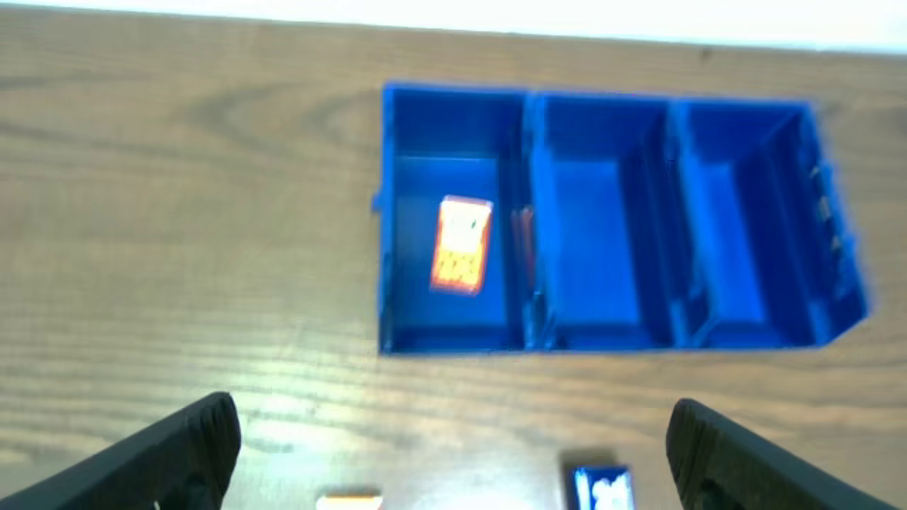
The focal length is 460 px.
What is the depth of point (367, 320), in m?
0.329
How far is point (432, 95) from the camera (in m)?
0.303
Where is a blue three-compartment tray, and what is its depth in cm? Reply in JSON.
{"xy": [678, 250], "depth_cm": 30.3}
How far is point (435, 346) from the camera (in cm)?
31.0
